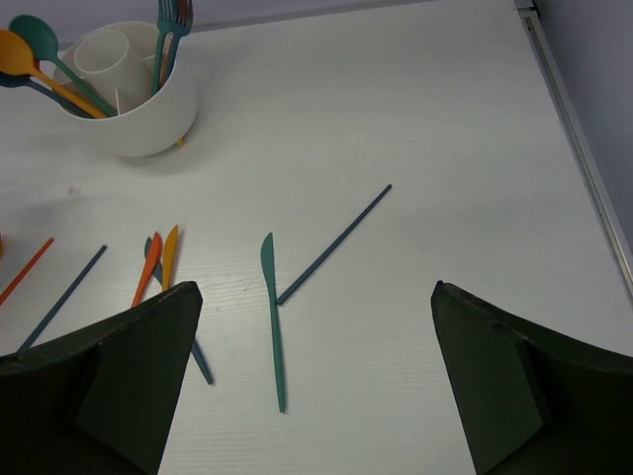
Operator: What's the range from the camera to the point at (316, 346)? Give it in cm.
Robot: roughly 39.3cm
Operator: What's the range from the camera to the point at (546, 130)? Give it in cm.
Robot: roughly 45.9cm
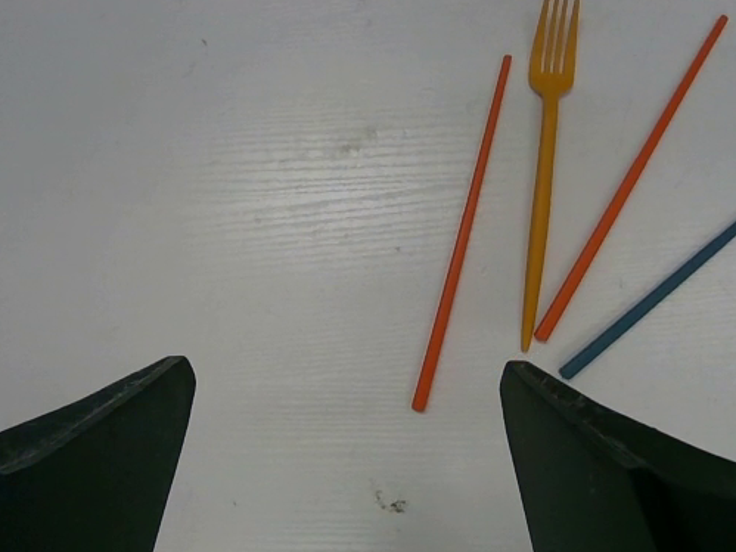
Operator: What's the range from the camera to the point at (291, 76)? Give it in cm.
Robot: roughly 31.5cm
Operator: What's the range from the camera to the point at (503, 281)? Give it in cm.
Robot: roughly 29.1cm
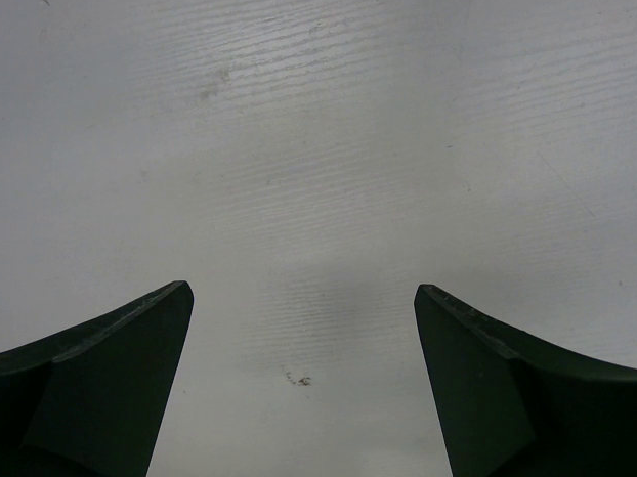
Operator: What's the range from the camera to the point at (505, 173)? Give it in cm.
Robot: roughly 21.8cm
Operator: What's the range from the camera to the point at (143, 421)? Give it in cm.
Robot: roughly 11.0cm
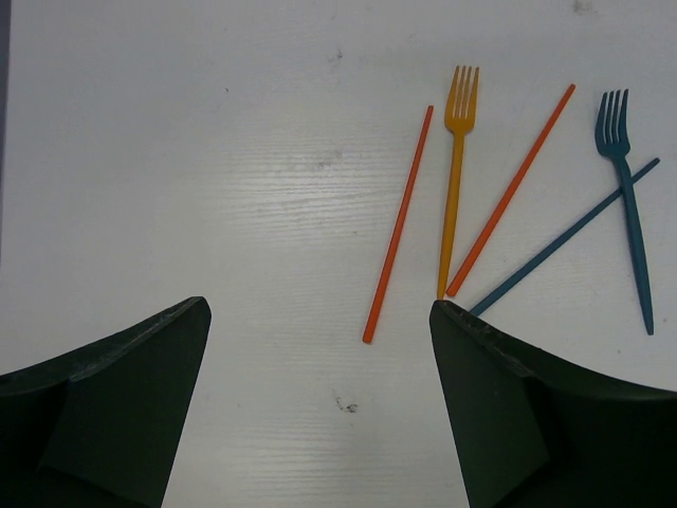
Operator: What's the range from the camera to the point at (136, 62)? Give it in cm.
Robot: roughly 34.5cm
Operator: What's the range from the camera to the point at (333, 152)? Give it in cm.
Robot: roughly 32.3cm
